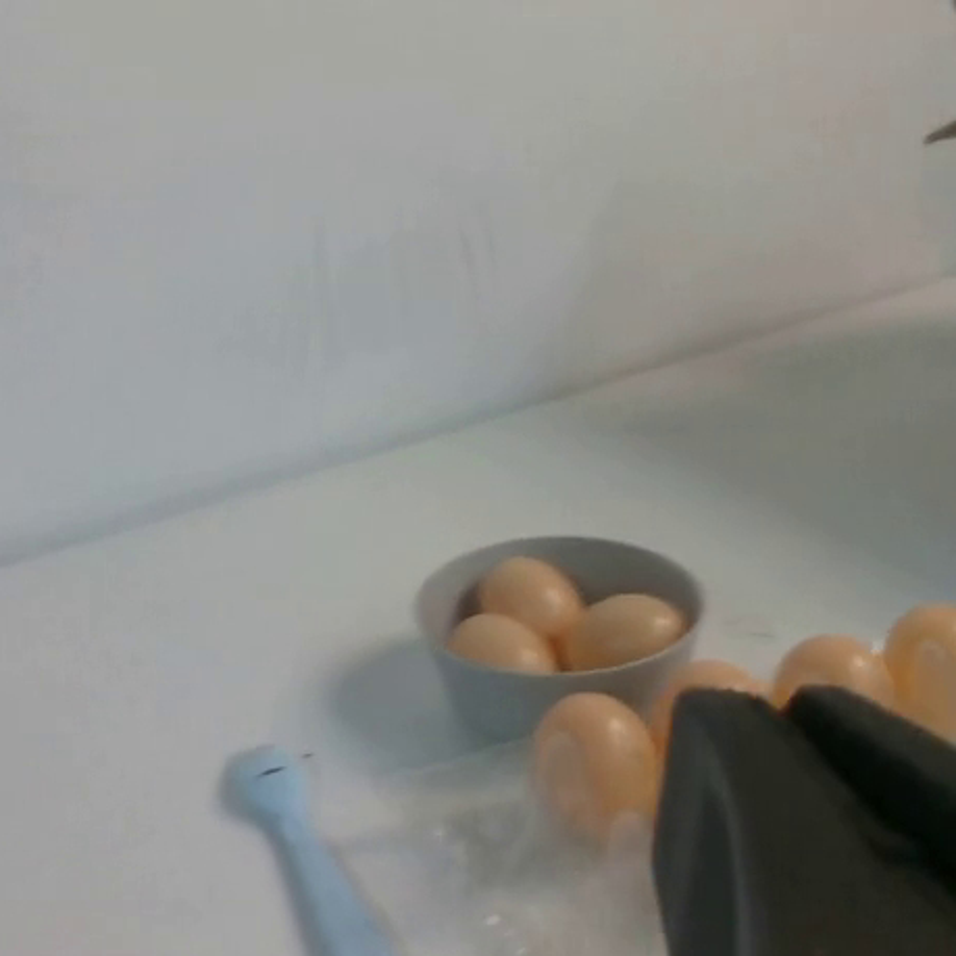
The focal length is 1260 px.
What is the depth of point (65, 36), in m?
0.690
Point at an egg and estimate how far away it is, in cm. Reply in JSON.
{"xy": [630, 625], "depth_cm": 52.8}
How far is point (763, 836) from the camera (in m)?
0.087
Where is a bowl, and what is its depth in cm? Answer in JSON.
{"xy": [500, 702], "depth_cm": 52.5}
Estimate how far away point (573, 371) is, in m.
0.939
